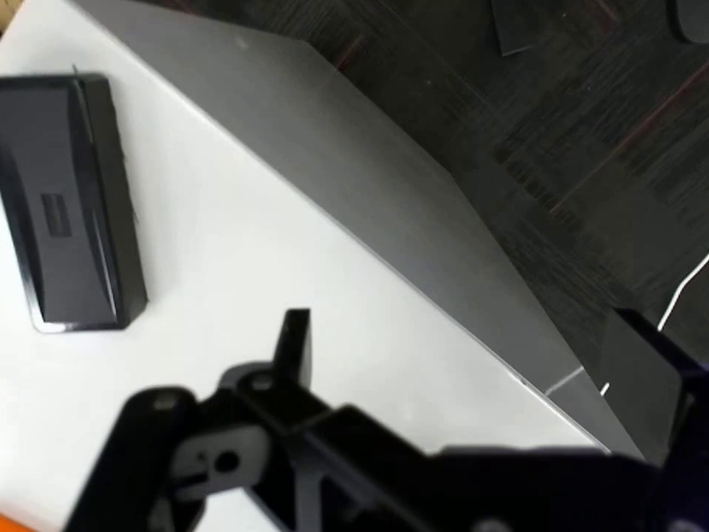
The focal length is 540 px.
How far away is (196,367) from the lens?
0.303 metres

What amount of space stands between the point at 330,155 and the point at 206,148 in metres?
0.148

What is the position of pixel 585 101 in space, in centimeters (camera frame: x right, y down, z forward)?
(50.6, -36.1, 119.2)

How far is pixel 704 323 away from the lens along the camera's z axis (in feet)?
4.535

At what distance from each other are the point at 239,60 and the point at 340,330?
0.248 meters

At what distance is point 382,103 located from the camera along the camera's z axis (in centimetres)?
119.9

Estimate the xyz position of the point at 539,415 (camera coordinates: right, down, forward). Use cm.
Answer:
(10.7, 8.6, 31.3)

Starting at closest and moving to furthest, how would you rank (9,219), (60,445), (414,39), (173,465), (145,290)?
1. (173,465)
2. (9,219)
3. (145,290)
4. (60,445)
5. (414,39)

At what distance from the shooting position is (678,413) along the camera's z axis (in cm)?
11.8

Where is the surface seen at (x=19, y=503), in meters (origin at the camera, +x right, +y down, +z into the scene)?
(-0.212, 0.150, 0.342)

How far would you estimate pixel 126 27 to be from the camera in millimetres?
269

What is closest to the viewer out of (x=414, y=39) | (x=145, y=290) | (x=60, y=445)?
(x=145, y=290)

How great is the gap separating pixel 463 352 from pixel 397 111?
98.8 cm

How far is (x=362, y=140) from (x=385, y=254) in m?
0.326

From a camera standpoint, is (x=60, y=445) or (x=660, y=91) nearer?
(x=60, y=445)

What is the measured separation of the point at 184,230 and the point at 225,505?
0.180 meters

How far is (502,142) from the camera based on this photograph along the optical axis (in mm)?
1224

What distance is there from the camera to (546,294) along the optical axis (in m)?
1.350

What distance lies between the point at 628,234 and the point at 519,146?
35.1 cm

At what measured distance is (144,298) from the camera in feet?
0.929

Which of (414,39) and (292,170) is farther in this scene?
(414,39)

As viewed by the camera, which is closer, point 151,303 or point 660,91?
point 151,303

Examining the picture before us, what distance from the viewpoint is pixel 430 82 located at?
46.54 inches
